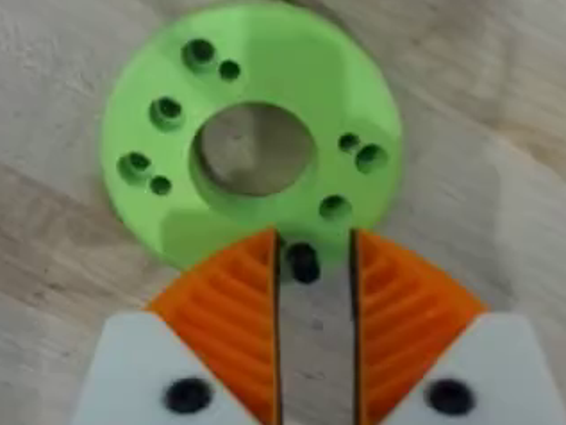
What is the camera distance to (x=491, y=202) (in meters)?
0.226

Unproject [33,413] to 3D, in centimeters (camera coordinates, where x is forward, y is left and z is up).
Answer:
(25.5, 9.7, -7.8)

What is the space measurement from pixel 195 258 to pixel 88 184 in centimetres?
4.4

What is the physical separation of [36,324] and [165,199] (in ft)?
0.264

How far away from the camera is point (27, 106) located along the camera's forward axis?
0.670ft

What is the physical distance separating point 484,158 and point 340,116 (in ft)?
0.199

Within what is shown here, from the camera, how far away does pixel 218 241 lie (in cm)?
20.4

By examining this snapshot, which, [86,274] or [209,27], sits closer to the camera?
[209,27]

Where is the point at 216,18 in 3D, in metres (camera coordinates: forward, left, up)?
(0.176, 0.018, 0.052)

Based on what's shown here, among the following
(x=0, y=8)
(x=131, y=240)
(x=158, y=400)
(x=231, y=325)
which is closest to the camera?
(x=158, y=400)

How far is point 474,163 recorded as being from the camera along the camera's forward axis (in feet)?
0.721

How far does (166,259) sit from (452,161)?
0.100 m

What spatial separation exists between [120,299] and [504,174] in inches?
5.58

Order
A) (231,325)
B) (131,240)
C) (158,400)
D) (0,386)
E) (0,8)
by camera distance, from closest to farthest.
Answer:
(158,400), (231,325), (0,8), (131,240), (0,386)

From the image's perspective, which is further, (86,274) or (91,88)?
(86,274)

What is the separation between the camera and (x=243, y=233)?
8.03 inches

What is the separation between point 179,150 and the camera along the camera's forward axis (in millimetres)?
190

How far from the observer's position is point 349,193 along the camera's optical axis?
7.83 inches

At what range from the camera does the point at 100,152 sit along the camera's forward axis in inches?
7.53

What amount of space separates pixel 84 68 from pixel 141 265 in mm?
70

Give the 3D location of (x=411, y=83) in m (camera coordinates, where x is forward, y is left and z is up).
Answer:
(0.207, -0.041, 0.041)

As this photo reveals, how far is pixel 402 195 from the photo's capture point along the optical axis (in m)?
0.223

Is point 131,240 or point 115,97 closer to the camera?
point 115,97
